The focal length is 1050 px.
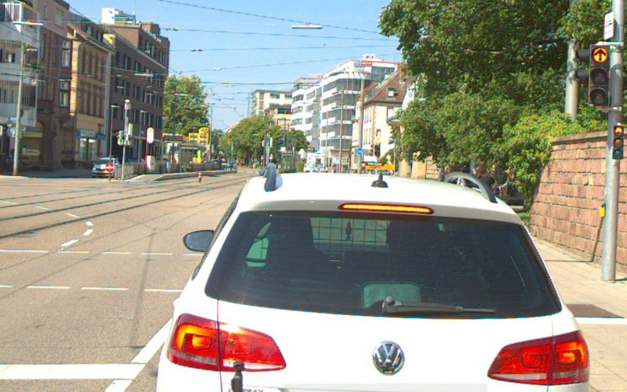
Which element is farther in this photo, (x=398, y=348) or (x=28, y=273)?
(x=28, y=273)

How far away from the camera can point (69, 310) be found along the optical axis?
10374 mm

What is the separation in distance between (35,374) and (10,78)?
71.7 metres

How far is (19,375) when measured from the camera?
7.35m

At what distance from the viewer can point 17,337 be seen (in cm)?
884

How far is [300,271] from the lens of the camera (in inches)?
143

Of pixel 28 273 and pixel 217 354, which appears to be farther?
pixel 28 273

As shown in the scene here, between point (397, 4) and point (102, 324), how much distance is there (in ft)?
64.5

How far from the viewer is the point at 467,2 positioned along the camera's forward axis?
24.6 meters

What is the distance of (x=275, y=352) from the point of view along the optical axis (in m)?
3.72

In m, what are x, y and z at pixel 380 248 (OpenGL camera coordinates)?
(0.23, -0.17, -3.63)

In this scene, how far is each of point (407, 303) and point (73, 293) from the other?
8.68 metres

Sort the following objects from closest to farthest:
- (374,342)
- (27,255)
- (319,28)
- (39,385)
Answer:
(374,342)
(39,385)
(27,255)
(319,28)

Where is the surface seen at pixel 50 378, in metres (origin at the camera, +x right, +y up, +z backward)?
(-1.77, -1.17, -7.17)

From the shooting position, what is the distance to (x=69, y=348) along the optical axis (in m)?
8.32

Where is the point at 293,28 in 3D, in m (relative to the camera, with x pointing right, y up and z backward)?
(-1.11, 8.85, -57.78)

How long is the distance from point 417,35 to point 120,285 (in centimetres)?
1703

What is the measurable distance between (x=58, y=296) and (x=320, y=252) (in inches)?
318

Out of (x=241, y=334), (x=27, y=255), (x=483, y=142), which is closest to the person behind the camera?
(x=241, y=334)

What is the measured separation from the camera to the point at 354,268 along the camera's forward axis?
3.88 metres

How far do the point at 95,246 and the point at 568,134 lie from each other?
32.3 ft

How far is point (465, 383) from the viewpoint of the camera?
355cm
